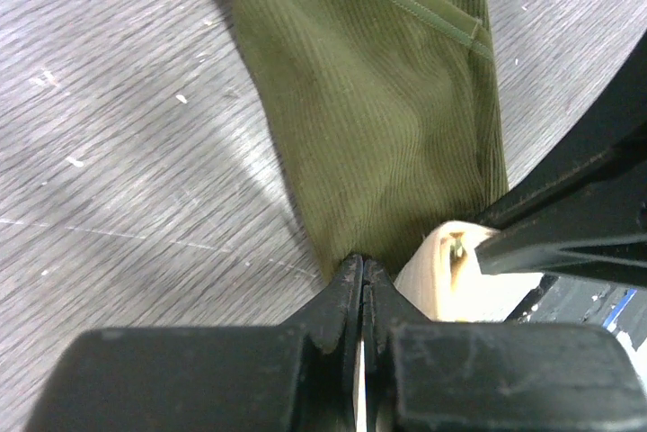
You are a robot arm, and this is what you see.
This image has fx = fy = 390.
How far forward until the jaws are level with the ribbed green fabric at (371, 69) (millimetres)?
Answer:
46
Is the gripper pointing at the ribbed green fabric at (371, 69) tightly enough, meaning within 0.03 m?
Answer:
No
